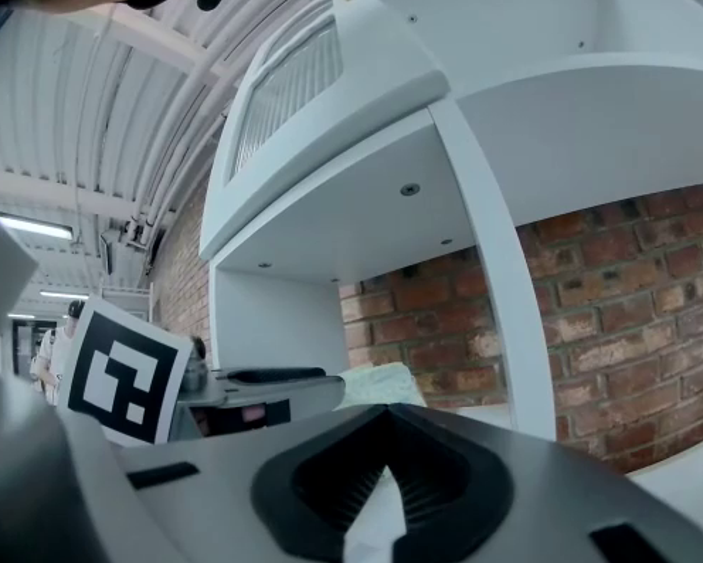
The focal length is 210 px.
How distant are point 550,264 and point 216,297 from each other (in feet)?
1.615

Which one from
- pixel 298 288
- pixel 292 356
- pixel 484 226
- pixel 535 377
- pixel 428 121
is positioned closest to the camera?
pixel 535 377

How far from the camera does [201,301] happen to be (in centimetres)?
110.3

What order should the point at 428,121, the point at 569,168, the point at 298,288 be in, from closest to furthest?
1. the point at 428,121
2. the point at 569,168
3. the point at 298,288

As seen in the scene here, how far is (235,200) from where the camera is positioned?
0.623 ft

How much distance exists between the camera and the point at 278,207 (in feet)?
0.537

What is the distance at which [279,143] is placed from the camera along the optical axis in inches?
6.17

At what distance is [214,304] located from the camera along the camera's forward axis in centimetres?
22.6

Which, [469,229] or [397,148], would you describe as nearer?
[397,148]

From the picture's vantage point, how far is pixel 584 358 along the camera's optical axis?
0.211 metres

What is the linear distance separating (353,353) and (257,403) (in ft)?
1.220

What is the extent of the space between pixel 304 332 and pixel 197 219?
1567mm

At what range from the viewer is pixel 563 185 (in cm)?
15.8

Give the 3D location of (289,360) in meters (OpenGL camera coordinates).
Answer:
(-0.087, -0.108, -0.283)

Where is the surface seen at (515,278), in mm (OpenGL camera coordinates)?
(60, 2, -65)

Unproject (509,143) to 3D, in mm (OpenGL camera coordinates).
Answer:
(113, 107, -120)

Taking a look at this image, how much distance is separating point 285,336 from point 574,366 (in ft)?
1.525

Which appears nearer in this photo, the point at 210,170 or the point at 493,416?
the point at 493,416

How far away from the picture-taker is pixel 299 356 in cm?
29.9

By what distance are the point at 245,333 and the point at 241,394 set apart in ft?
0.437

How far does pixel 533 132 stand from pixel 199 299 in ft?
4.788

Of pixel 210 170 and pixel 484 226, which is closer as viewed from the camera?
pixel 484 226

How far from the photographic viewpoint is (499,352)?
0.302 meters
